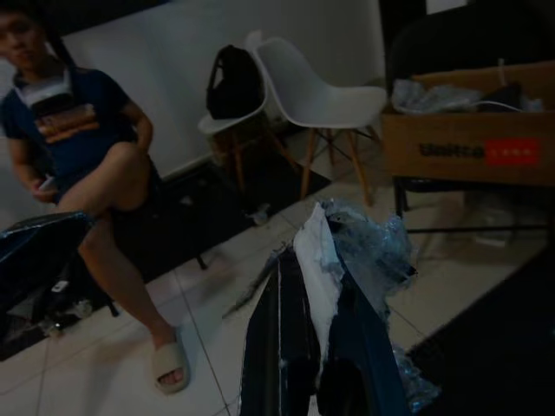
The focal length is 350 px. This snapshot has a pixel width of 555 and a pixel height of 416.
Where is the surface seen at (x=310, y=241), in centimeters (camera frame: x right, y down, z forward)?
(0.8, 1.0, 8.9)

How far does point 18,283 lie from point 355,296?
15.9 cm

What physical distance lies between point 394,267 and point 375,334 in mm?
48

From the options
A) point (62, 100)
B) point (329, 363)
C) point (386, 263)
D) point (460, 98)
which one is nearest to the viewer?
point (329, 363)

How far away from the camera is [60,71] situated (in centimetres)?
119.2

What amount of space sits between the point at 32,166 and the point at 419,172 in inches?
52.75

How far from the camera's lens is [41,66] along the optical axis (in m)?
1.168

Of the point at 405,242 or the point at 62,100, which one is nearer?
the point at 405,242

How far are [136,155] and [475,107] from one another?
2.800 ft

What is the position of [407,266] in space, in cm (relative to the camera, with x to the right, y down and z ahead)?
(4.4, 2.1, 11.9)

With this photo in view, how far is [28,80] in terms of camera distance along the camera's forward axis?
118.2 centimetres

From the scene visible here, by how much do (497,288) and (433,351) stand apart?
10.42 inches

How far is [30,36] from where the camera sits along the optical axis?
1.095 meters

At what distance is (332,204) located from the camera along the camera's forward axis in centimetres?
11.3

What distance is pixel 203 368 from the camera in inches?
41.52

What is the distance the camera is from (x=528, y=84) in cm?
86.1

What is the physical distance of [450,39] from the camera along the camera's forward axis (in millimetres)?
959

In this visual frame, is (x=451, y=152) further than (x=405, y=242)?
Yes

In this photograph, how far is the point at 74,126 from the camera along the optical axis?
120.6 cm

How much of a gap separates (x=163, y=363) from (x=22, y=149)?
3.034ft

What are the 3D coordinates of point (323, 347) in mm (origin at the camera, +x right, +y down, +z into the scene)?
(9, 28, 69)

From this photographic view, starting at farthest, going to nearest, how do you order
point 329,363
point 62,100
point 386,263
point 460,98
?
point 62,100 > point 460,98 > point 386,263 > point 329,363

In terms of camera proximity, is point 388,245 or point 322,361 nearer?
point 322,361
